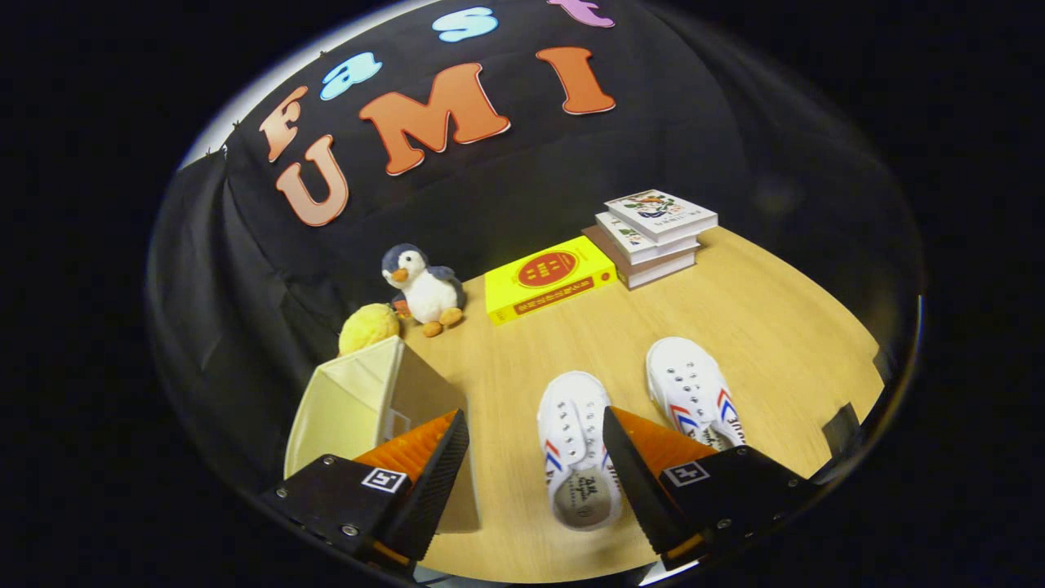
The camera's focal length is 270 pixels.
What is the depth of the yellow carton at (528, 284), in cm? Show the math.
True span: about 27.4 cm
Edges: (486, 301), (604, 255)
Span in pixels = sqrt((604 - 486)^2 + (301 - 255)^2) = 127 px
Depth = focal length * true span / span in pixels = 270 * 27.4 / 127 = 58.3 cm
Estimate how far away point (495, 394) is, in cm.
39.4
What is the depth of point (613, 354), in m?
0.378
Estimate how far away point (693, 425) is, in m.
0.206
